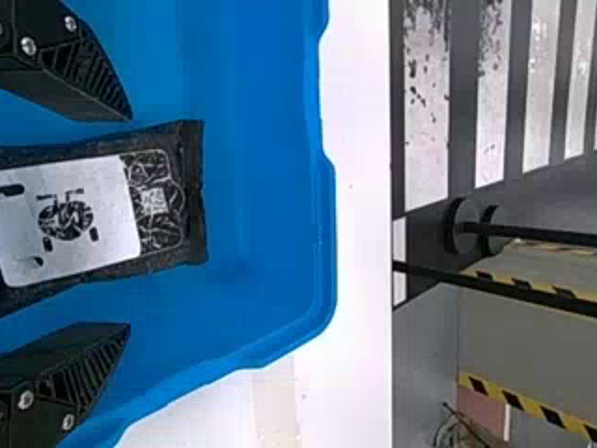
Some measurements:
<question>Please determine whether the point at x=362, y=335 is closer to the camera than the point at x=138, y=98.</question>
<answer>No.</answer>
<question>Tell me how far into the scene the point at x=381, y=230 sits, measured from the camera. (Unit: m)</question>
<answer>0.45 m from the camera.</answer>
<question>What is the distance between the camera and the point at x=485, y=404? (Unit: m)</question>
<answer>It's about 2.74 m away.</answer>
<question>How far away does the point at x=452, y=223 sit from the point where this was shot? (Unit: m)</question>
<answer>Roughly 2.19 m.</answer>
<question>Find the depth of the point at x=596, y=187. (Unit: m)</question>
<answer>4.44 m, roughly.</answer>
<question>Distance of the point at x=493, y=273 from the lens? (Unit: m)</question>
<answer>About 2.31 m from the camera.</answer>
